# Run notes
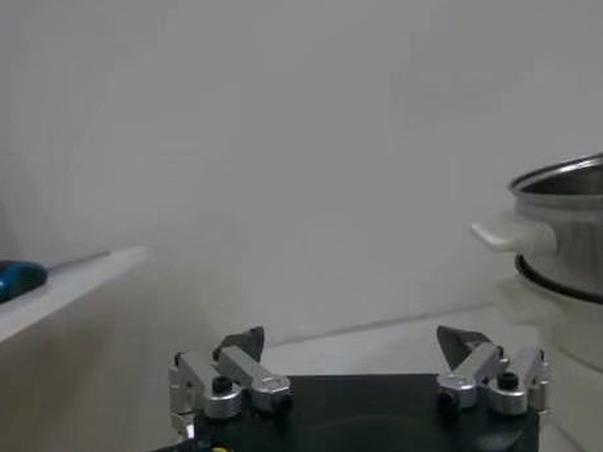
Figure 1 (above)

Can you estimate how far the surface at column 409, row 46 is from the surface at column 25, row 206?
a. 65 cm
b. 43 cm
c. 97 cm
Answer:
a
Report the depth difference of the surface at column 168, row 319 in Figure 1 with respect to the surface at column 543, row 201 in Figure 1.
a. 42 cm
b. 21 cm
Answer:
a
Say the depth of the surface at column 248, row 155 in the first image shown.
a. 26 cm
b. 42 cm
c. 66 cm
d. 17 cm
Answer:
c
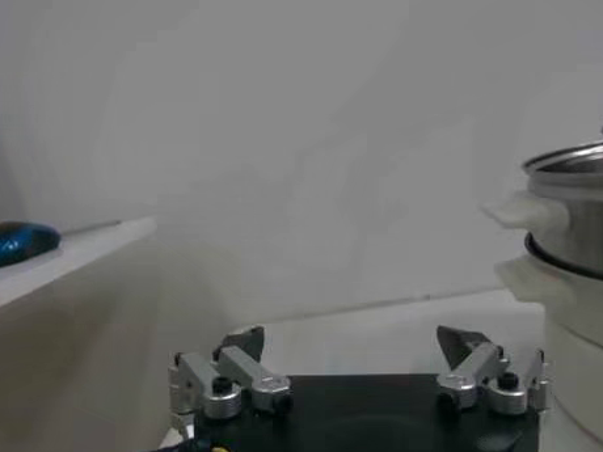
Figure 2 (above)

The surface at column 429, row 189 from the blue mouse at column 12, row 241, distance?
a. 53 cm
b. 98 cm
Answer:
a
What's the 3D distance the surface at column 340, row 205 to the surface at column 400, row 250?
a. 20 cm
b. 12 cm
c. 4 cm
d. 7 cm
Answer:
b
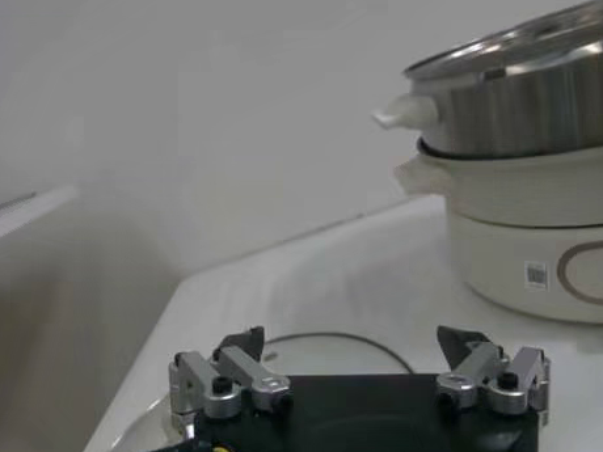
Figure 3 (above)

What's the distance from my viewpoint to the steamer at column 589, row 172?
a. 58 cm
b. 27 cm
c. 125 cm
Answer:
b
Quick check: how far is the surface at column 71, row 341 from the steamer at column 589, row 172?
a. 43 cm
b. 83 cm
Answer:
b
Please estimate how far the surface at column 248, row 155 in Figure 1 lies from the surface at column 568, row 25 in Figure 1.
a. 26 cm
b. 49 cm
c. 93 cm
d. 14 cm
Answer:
b
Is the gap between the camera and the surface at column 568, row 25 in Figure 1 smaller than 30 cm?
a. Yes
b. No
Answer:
b
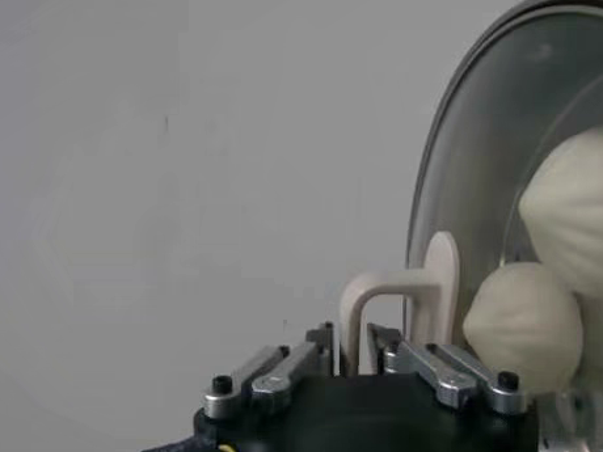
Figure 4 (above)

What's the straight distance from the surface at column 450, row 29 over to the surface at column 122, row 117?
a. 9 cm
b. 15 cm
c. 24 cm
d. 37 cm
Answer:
d
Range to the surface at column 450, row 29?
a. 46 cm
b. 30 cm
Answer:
a
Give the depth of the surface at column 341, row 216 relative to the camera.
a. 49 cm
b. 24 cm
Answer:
a
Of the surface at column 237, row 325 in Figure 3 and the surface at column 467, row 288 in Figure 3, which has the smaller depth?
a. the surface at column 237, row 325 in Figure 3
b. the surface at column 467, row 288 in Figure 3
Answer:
b
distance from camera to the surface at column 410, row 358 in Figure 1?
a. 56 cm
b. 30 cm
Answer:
a
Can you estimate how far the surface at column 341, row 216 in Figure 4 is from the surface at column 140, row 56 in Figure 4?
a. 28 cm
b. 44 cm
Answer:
a
